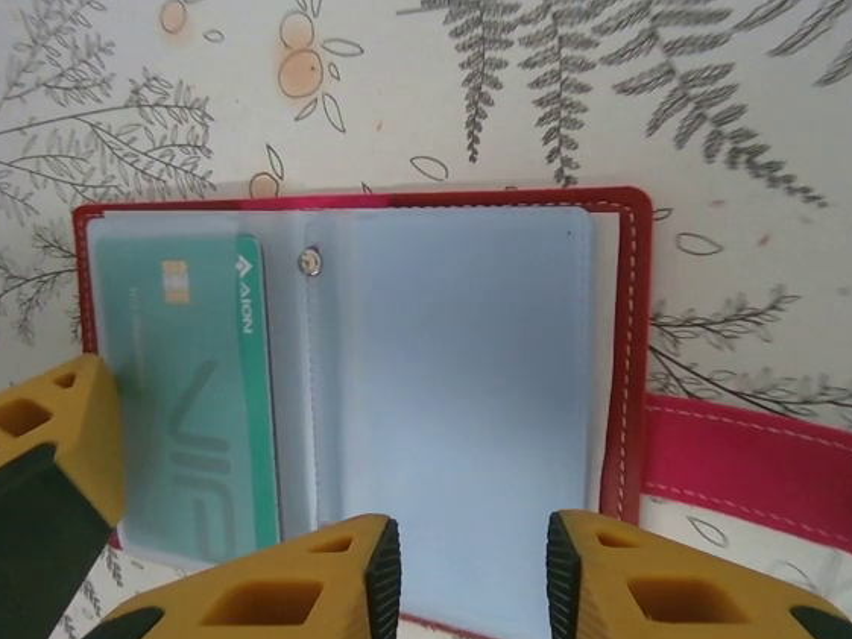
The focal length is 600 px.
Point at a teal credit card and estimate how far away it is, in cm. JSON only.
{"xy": [189, 402], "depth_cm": 15.4}
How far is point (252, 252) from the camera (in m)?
0.141
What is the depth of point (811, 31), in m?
0.105
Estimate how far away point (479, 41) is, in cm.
12.7
